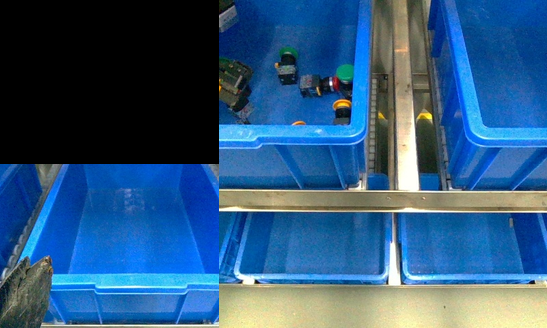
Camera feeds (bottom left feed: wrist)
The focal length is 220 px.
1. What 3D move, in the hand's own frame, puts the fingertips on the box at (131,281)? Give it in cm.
Left: 0.1 cm, then down: 15.6 cm, then forward: 13.6 cm
